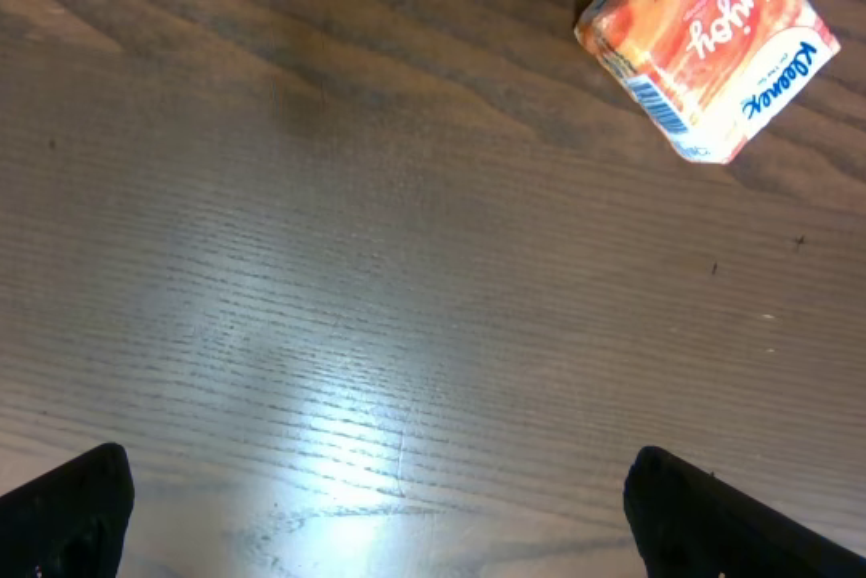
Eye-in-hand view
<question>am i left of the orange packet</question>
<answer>Yes.</answer>
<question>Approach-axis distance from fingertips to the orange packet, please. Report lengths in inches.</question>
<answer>~4.8 inches.</answer>
